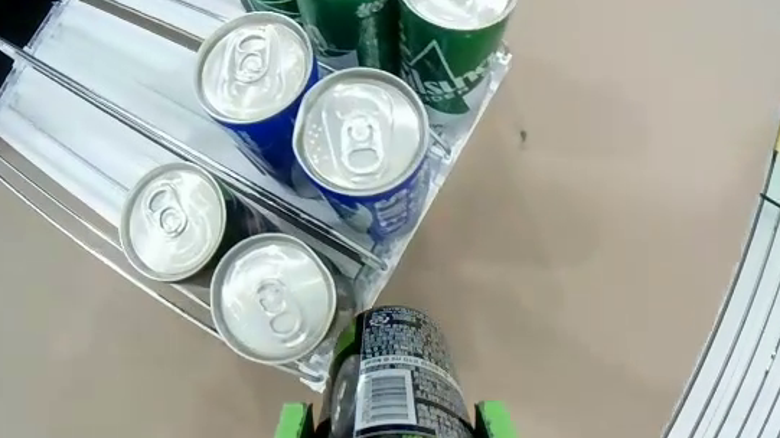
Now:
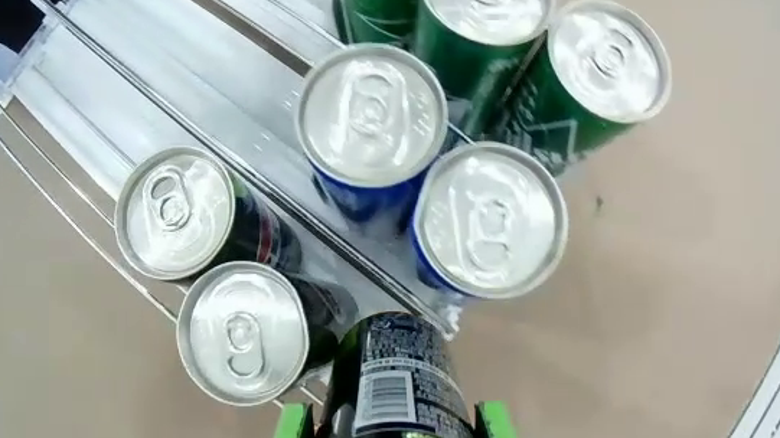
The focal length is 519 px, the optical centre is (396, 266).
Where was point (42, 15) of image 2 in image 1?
[11, 61]
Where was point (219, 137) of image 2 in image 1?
[171, 136]
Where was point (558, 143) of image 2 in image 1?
[438, 70]
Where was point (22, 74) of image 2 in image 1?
[0, 113]
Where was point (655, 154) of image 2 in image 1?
[575, 84]
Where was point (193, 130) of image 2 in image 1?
[149, 134]
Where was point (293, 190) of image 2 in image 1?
[238, 170]
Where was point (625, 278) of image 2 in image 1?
[561, 203]
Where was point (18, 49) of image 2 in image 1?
out of view
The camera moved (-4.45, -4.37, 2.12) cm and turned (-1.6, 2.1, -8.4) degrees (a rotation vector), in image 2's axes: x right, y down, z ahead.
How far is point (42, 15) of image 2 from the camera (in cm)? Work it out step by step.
In image 1: (11, 61)
Lens distortion: too large to triangulate
Estimated depth ~ 30.5 cm
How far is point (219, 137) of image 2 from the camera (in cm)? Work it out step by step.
In image 1: (171, 136)
Lens distortion: too large to triangulate
Estimated depth ~ 30.7 cm
